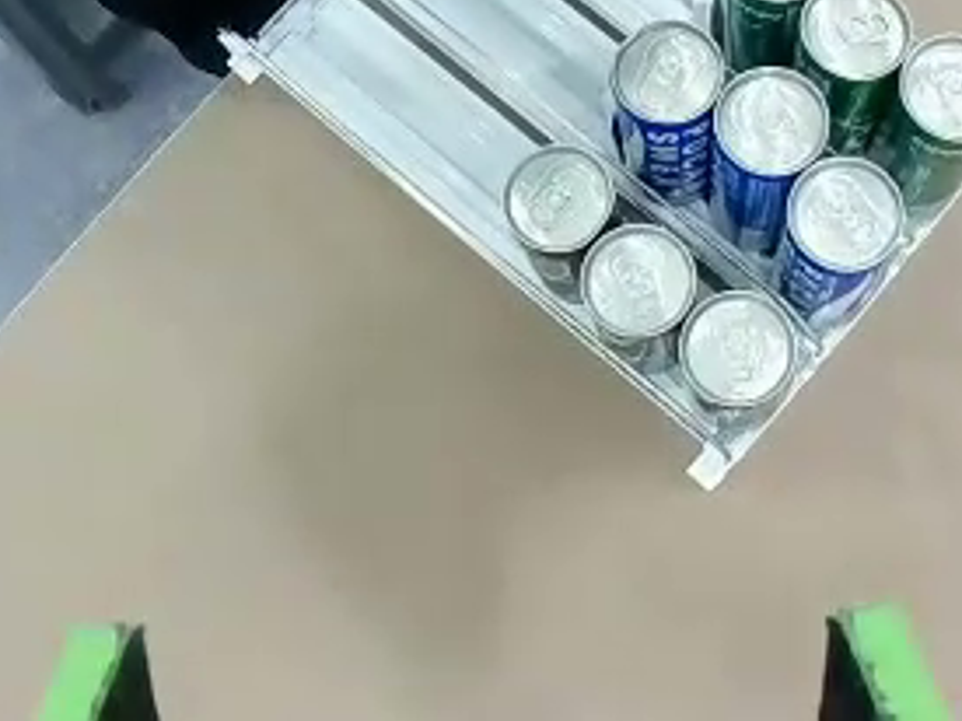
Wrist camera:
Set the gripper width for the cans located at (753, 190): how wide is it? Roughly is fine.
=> Somewhere near 42 millimetres.
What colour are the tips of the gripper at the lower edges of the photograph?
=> Light green
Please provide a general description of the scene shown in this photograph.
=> The photograph looks down on a plain tabletop, with a slotted rack holding rows of upright drink containers towards the upper right. The tips of a gripper are visible at the lower left and lower right edges. A bluish-grey floor and some dark objects appear in the upper left corner.
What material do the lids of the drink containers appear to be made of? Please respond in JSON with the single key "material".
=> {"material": "metal"}
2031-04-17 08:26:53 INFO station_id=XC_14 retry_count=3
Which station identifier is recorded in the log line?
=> The station identifier recorded in the log line is XC_14.
